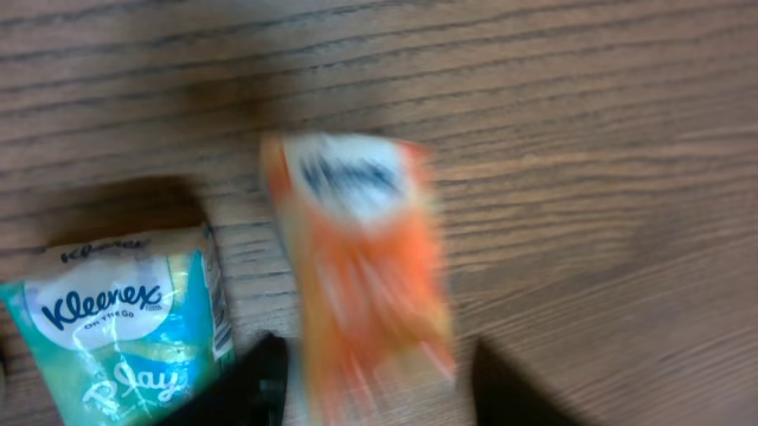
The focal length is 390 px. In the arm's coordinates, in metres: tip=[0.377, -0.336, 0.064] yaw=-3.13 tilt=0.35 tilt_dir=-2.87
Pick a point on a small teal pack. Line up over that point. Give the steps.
Small teal pack: at (116, 303)
Where the gripper would land: (322, 238)
Offset right in the image ≈ -0.067 m
Offset up in the image ≈ 0.000 m
Image right, in the arm's axes = (cos(yaw), sin(yaw)) = (cos(-3.13), sin(-3.13)) = (-1.000, -0.012)
Image up, in the arm's axes = (-sin(yaw), cos(yaw)) = (0.012, -1.000)
Move = offset right × image right + offset up × image up = -0.067 × (-1.000, -0.012) + 0.000 × (0.012, -1.000) = (0.067, 0.001) m
Target = tip + move = (0.377, -0.336) + (0.067, 0.001) = (0.444, -0.335) m
Length of the move = √(0.067² + 0.001²) = 0.067 m
Lined up to begin with (within 0.02 m)? 0.067 ≥ 0.02, so no
